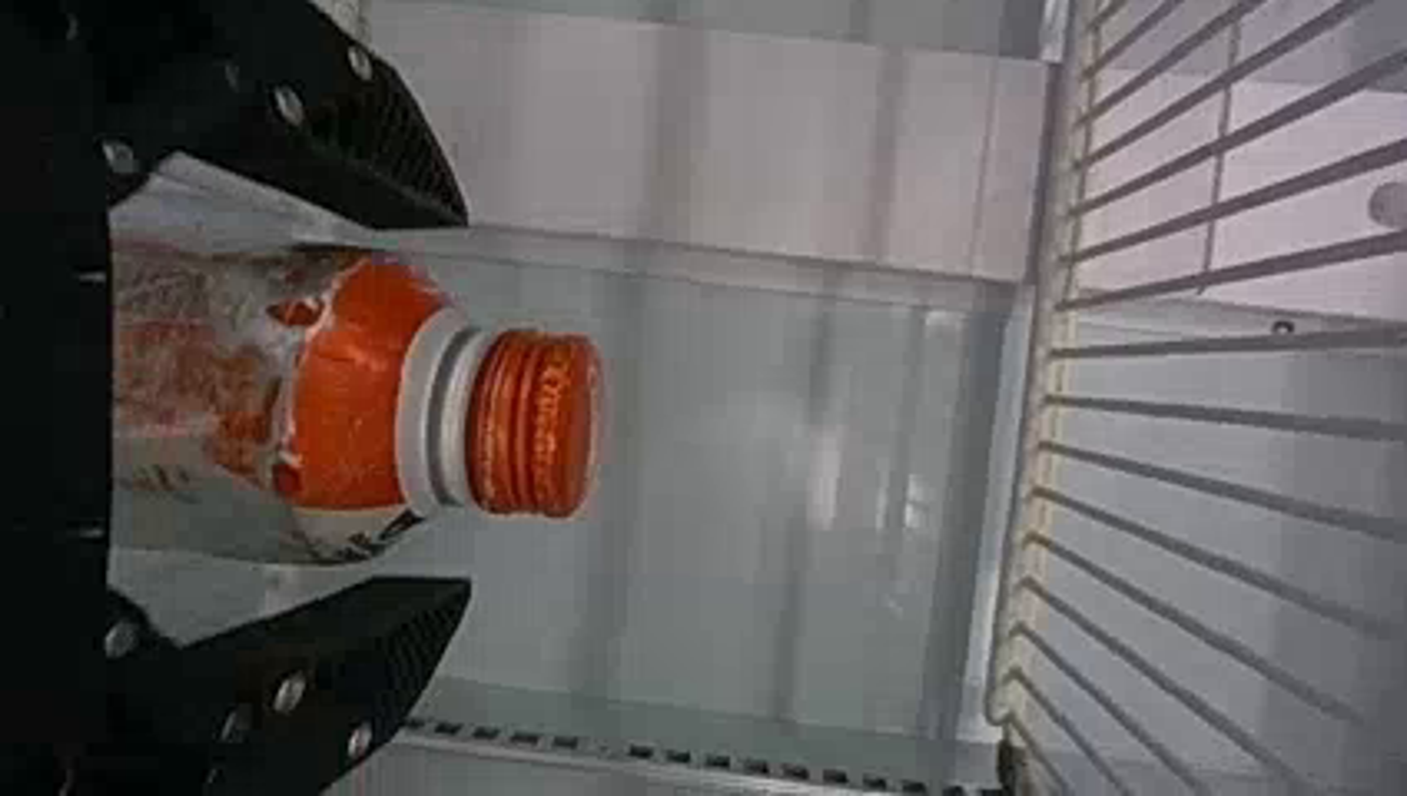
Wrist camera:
Q1. Let's figure out how wide the orange cap located at (529,426) is. Answer in a sentence.
A1. From the image, the width of the orange cap located at (529,426) is estimated at 2.4 centimetres.

Q2. What's the span of the orange cap located at (529,426) along its longest direction? Answer in a sentence.
A2. End to end, the orange cap located at (529,426) spans about 3.5 centimetres.

